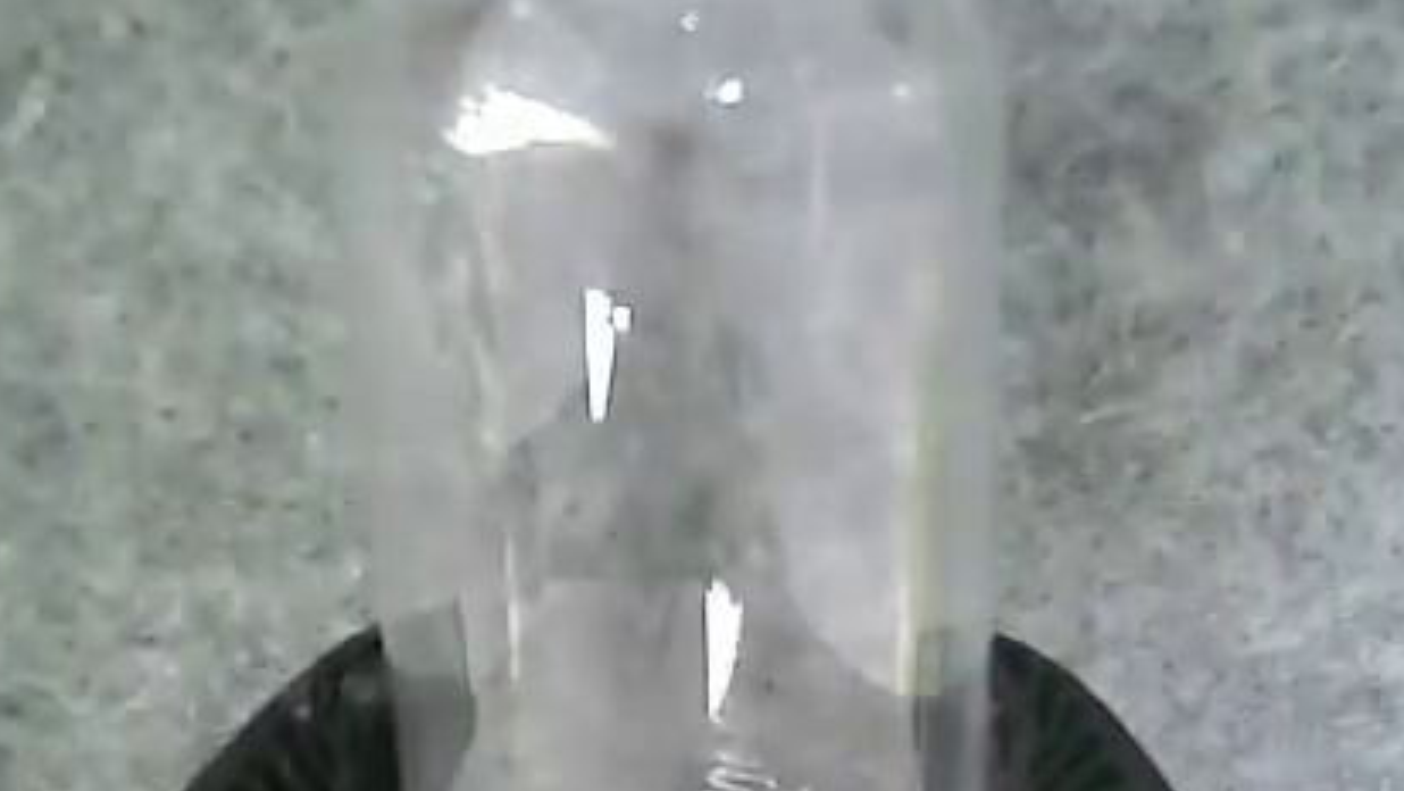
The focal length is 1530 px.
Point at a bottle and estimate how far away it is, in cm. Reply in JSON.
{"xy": [676, 117], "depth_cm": 11.5}
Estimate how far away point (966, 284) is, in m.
0.127
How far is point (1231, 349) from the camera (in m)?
0.137
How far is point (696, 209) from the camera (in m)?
0.117
